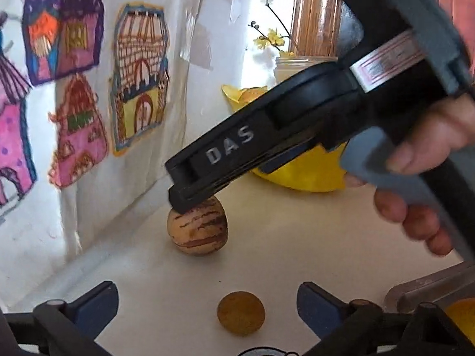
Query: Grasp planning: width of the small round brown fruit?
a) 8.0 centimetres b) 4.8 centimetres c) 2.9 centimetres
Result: c) 2.9 centimetres
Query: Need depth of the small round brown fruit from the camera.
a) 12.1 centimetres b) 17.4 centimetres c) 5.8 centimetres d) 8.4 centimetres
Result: b) 17.4 centimetres
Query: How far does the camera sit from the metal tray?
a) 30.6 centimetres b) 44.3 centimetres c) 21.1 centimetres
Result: c) 21.1 centimetres
